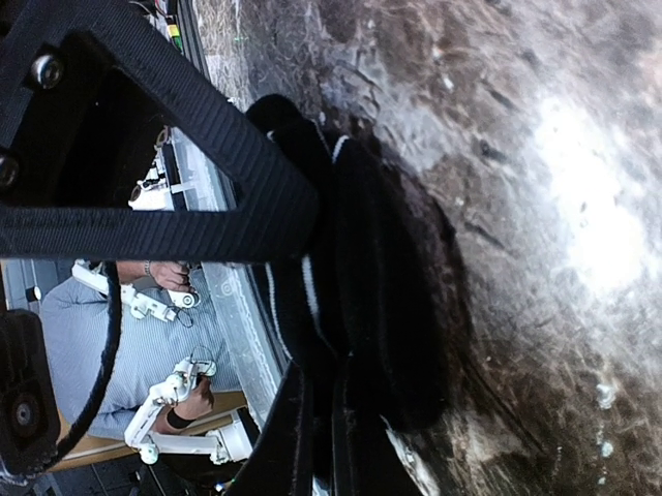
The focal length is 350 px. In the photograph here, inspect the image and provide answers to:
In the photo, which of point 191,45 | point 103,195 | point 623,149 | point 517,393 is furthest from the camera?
point 191,45

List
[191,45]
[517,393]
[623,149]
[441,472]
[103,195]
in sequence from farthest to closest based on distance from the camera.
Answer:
1. [191,45]
2. [103,195]
3. [441,472]
4. [517,393]
5. [623,149]

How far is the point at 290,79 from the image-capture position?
3.46 inches

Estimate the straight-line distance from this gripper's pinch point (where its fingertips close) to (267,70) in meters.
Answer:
0.090

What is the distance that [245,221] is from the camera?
2.56 inches

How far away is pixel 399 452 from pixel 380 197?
7.1 centimetres

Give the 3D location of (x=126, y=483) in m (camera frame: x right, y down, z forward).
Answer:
(-1.844, 2.224, 2.514)

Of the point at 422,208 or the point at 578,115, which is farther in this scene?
the point at 422,208

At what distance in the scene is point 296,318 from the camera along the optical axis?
7.2cm

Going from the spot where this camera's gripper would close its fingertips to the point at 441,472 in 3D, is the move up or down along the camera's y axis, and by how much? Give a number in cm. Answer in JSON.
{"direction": "down", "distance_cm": 2.3}

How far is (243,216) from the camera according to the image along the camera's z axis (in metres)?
0.065

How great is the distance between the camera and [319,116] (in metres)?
0.079

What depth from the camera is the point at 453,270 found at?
0.053 meters

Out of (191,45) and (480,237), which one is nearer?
(480,237)

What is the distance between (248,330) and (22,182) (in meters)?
0.220

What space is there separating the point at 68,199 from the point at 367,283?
89mm

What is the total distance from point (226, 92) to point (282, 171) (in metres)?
0.115

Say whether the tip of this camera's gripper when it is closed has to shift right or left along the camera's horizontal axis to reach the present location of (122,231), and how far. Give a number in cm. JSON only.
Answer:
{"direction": "left", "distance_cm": 3.8}

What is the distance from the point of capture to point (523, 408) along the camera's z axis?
1.71 inches

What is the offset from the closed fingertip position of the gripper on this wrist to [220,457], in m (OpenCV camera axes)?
(-0.285, 0.563, 0.783)

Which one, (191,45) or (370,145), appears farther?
(191,45)

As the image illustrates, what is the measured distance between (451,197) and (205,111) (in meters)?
0.046

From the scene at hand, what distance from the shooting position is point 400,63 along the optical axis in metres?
0.049

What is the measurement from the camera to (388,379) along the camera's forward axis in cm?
6.6

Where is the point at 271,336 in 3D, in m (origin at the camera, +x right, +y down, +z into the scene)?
(-0.030, 0.053, 0.209)

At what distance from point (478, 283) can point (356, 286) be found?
0.025m

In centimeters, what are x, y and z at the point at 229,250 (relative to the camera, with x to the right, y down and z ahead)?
(-1.7, 0.0, 6.5)
